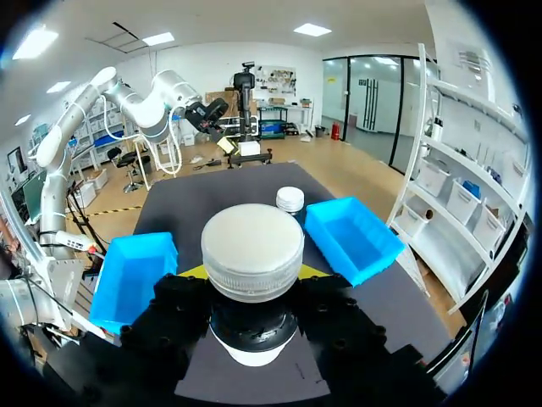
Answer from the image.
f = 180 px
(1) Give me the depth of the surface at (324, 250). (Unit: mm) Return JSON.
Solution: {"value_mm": 384}
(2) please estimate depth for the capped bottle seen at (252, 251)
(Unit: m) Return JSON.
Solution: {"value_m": 0.066}
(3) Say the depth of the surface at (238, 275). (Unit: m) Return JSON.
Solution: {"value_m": 0.060}
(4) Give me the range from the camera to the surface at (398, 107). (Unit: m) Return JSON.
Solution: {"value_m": 2.281}
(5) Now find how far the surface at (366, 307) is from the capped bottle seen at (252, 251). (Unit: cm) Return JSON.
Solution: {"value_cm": 36.0}
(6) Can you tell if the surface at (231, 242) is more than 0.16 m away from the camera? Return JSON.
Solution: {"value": false}
